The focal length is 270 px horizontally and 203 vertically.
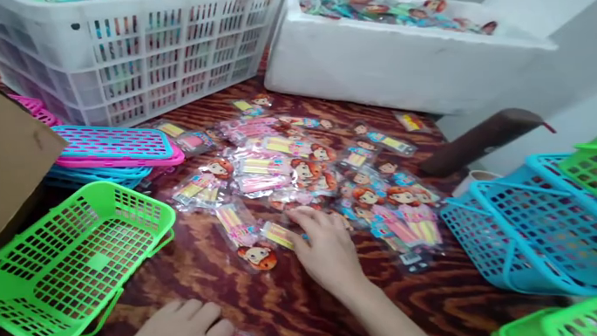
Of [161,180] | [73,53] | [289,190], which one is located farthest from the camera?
[289,190]

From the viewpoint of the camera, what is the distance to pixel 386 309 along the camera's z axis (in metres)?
0.33

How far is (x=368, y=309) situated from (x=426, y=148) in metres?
0.57

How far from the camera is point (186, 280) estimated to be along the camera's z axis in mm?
350

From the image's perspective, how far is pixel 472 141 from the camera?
24.02 inches

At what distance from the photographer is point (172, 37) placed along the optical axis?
0.44 m

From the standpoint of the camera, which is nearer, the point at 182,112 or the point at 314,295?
the point at 314,295

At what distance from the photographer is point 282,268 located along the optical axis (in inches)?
16.47

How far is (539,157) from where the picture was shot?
48.2 centimetres

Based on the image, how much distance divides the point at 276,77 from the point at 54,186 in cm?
62.5

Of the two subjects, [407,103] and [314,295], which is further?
[407,103]

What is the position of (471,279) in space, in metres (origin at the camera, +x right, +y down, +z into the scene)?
(0.247, 0.226, 0.542)

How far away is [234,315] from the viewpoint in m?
0.35

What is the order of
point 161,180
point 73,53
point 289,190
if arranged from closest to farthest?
point 73,53 < point 161,180 < point 289,190

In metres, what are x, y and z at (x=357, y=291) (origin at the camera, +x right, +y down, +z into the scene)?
(0.057, 0.175, 0.335)

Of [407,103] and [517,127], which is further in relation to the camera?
[407,103]

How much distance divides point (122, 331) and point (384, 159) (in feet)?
2.07

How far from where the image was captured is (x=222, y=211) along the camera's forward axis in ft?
1.45

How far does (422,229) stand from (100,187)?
1.745 ft

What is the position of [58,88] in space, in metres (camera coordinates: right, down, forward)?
(-0.393, -0.180, 0.352)

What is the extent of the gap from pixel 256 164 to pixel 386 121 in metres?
0.46

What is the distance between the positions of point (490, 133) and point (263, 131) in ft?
1.24

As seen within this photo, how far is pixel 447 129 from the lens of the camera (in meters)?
1.09
